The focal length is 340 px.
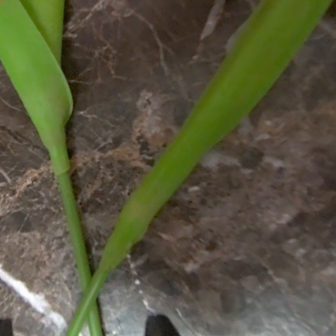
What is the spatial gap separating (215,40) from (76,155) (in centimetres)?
6.5

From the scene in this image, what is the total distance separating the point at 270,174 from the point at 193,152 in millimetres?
30

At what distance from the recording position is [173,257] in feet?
0.442

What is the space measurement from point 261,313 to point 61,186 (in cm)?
8.1

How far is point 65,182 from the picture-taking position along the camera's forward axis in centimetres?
12.7

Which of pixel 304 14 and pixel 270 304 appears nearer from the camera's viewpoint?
pixel 304 14

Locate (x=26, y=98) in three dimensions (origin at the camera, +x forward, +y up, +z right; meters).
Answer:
(0.119, 0.024, -0.053)

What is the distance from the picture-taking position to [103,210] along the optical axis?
13.4 cm

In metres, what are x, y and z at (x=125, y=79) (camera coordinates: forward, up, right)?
(0.131, 0.032, -0.017)

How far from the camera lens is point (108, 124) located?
0.132m

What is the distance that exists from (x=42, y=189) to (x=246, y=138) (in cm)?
7.9

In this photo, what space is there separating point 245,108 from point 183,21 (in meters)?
0.040

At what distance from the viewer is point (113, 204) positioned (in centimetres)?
13.4

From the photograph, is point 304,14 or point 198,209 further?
point 198,209

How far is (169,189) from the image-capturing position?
0.122 meters

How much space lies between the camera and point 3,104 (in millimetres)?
132

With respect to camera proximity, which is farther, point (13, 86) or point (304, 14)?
point (13, 86)

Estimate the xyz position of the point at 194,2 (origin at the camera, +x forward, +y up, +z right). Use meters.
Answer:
(0.129, 0.056, 0.008)

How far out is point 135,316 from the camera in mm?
136

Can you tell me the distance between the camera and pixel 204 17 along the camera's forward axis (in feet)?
0.423

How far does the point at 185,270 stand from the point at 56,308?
2.12 inches
